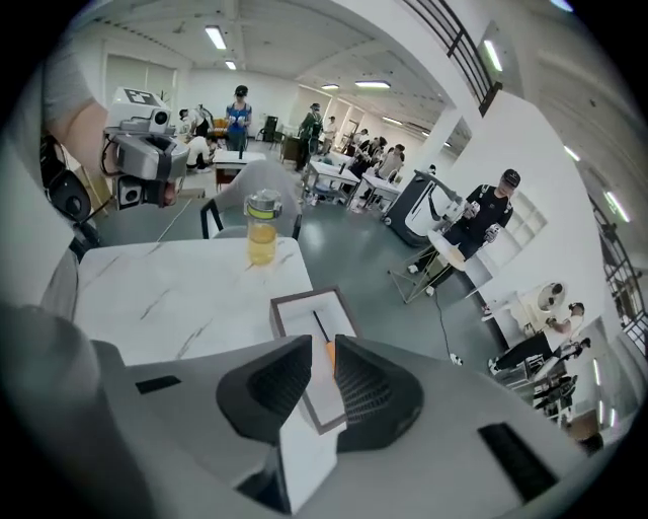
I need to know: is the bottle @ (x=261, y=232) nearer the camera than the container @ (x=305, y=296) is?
No.

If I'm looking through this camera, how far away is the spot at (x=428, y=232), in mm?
Approximately 1249 mm.

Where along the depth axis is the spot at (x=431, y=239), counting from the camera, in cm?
Approximately 113.5 cm.

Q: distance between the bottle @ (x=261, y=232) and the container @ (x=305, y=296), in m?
Approximately 0.155 m.

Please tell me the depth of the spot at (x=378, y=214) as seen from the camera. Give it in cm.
Approximately 266.0 cm.

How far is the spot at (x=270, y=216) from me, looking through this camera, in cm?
Approximately 26.6 cm.

